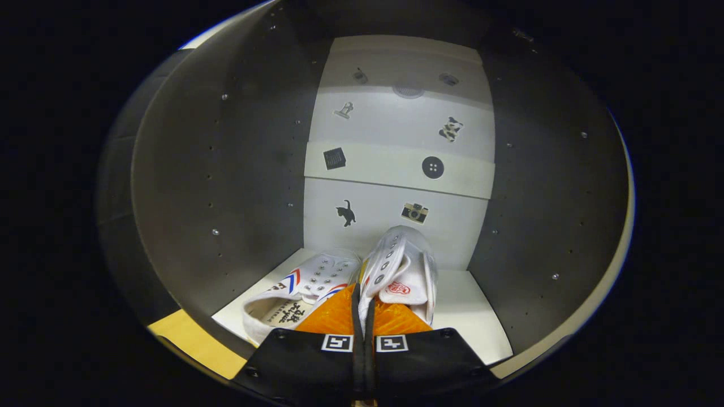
Tell me which of the cabinet floor seen at [469, 316] and the white back panel seen at [396, 124] sits nearer to the lens. The cabinet floor
Tell which is farther away: the grey side walls seen at [237, 170] or the point at [458, 104]. The point at [458, 104]
Which would the camera see as farther away: the point at [431, 109] or the point at [410, 328]? The point at [431, 109]
What depth does the camera see the point at [492, 147] at? About 9.9 inches
camera to the point at [505, 148] distance pls About 8.5 inches
